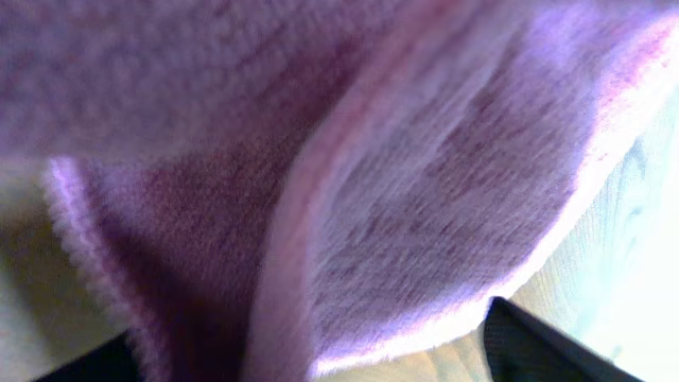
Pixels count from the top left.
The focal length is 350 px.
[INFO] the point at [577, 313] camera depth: 15.6 in.
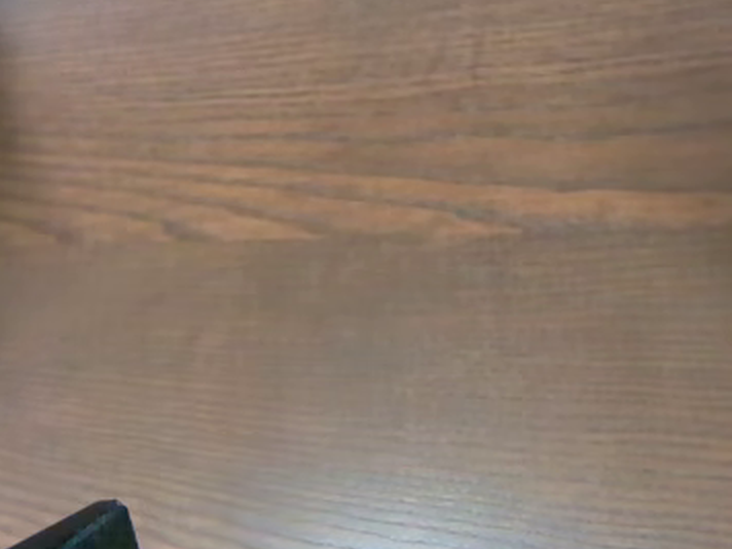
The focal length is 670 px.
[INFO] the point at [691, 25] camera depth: 11.8 in.
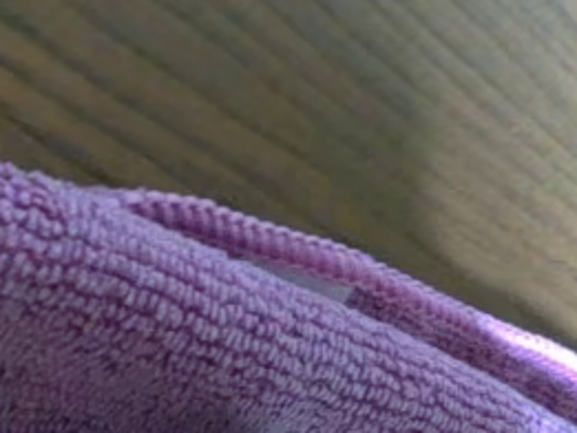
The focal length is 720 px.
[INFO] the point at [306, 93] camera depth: 4.6 in.
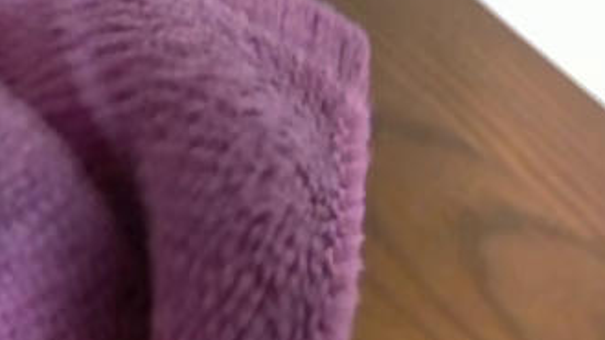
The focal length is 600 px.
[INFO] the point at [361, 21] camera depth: 11.2 in.
